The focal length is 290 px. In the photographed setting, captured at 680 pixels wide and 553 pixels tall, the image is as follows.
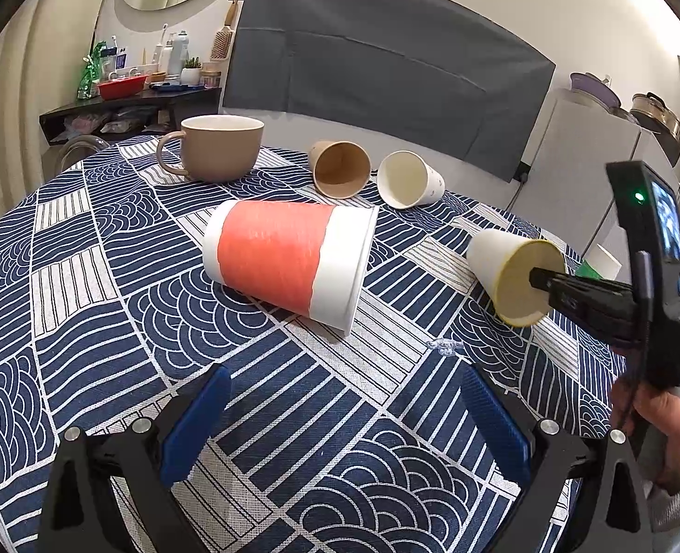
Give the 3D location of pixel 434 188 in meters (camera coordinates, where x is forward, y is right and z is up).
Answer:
(0.348, 0.124, 0.116)

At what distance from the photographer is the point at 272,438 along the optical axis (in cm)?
11.0

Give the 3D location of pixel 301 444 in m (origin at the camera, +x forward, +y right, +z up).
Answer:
(0.112, -0.018, -0.075)

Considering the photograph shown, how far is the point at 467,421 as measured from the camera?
0.455 ft

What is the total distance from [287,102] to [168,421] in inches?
39.23

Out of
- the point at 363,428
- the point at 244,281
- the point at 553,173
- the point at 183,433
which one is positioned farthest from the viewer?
the point at 553,173

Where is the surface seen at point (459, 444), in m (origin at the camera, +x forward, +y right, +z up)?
(0.126, 0.065, -0.091)

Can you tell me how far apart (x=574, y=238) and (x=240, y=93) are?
1.240 meters

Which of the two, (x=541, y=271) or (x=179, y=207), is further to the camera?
(x=179, y=207)

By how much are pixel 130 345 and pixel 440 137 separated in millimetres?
1063

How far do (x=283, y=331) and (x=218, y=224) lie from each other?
0.071 m

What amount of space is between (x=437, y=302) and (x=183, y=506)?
0.714 ft

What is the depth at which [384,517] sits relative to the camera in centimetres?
9.0

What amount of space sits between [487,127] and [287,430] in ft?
3.745

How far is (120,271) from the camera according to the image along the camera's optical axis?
0.513 ft

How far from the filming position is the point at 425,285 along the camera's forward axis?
236mm

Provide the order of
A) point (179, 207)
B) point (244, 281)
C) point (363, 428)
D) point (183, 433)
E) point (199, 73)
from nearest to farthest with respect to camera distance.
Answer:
point (183, 433) < point (363, 428) < point (244, 281) < point (179, 207) < point (199, 73)

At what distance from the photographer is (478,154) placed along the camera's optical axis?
3.077 feet

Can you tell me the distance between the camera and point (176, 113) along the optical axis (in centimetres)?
57.8

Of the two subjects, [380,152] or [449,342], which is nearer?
[449,342]

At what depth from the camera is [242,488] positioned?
88 millimetres

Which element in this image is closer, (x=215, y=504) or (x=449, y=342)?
(x=215, y=504)

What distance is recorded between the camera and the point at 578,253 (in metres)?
0.696
